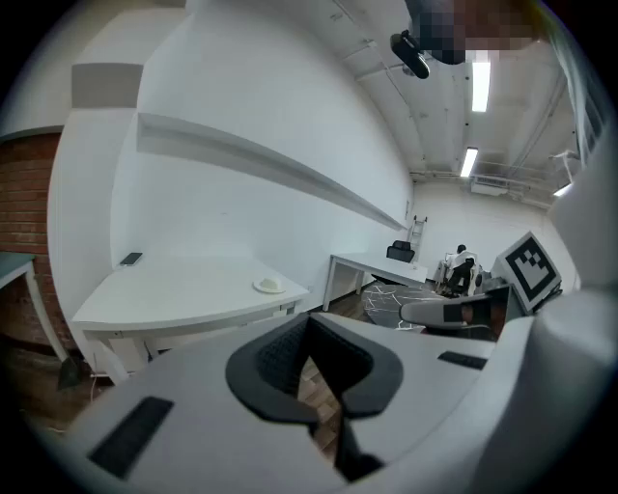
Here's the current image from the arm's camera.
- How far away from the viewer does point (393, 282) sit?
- Around 78.8 inches
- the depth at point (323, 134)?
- Around 41.3 inches
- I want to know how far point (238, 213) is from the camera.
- Around 35.0 inches
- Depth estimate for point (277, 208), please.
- Around 42.7 inches
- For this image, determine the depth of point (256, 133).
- Around 27.4 inches
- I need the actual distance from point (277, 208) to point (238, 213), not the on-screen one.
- Around 11.8 inches
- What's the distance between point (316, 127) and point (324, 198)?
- Around 25.6 inches
